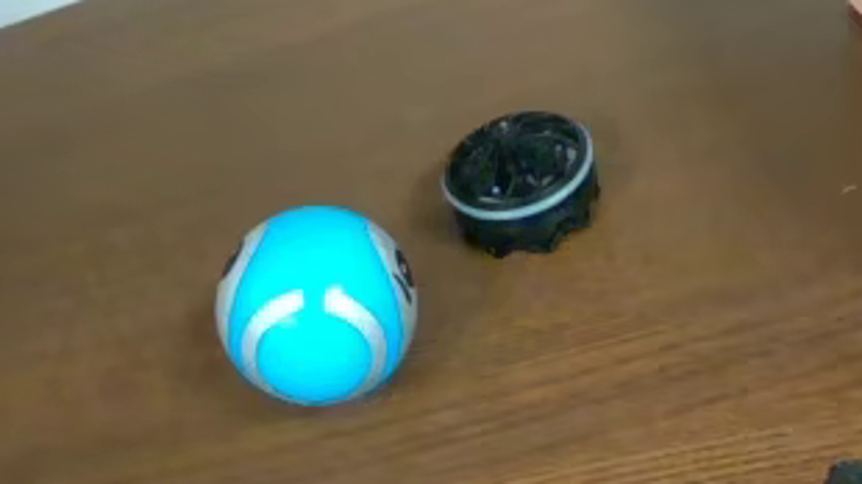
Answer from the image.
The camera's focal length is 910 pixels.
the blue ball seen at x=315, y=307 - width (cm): 6
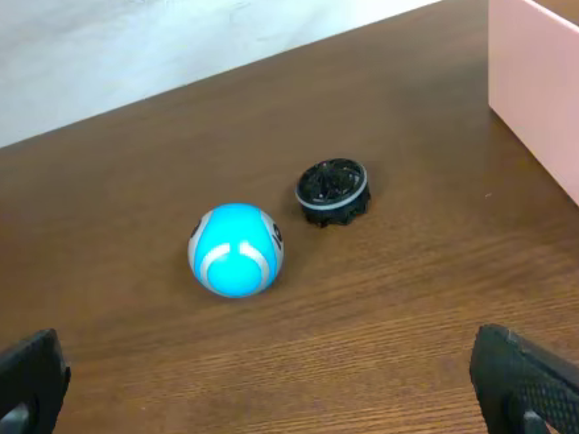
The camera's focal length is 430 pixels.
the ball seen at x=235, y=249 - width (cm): 6
